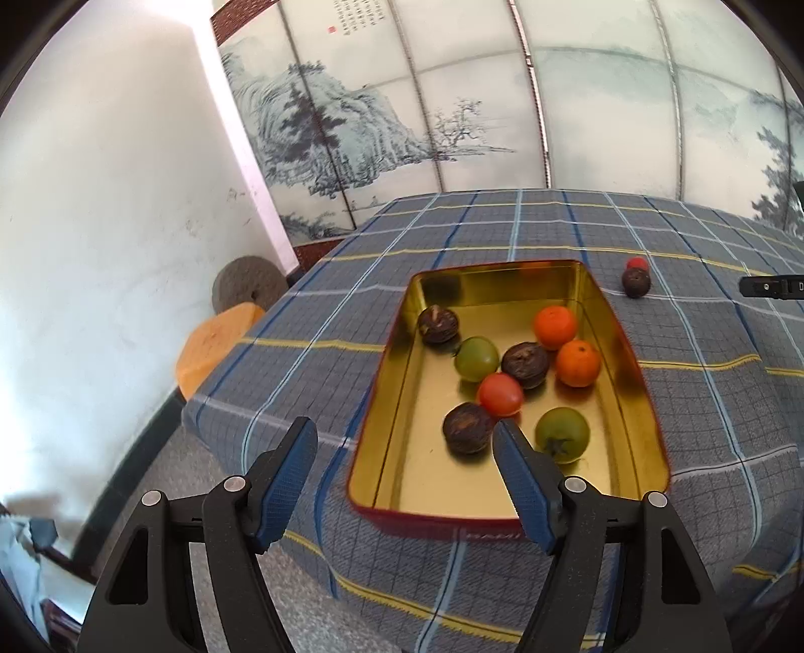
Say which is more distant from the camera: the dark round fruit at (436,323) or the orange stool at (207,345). The orange stool, it's more distant.
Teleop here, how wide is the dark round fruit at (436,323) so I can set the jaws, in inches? I'd say 1.5 in.
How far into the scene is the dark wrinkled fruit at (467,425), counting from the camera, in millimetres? Looks like 192 mm.
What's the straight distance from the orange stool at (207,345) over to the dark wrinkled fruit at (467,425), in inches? Around 32.7 in, point to point.
